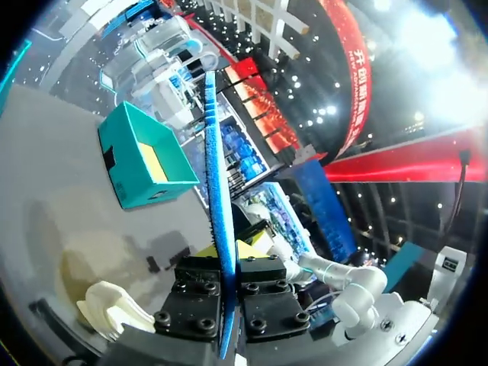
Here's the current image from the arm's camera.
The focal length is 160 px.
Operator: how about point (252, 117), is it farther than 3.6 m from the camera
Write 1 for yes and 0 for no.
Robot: 1
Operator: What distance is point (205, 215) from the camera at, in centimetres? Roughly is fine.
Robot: Maybe 96 cm.
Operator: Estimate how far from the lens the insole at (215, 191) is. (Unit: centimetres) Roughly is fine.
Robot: About 8 cm.
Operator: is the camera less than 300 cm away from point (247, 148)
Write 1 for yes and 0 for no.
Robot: 0
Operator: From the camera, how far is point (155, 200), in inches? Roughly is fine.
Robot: Its depth is about 20 in.
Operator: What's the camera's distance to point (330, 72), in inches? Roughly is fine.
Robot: 134 in or so.
